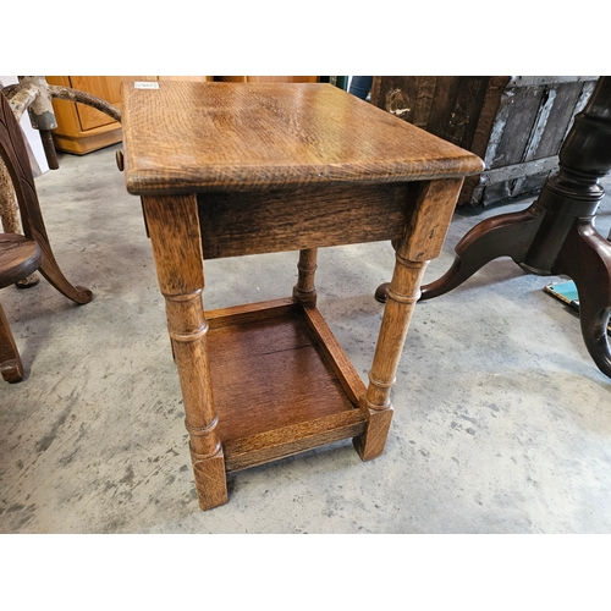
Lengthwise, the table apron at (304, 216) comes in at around 0.206 metres.
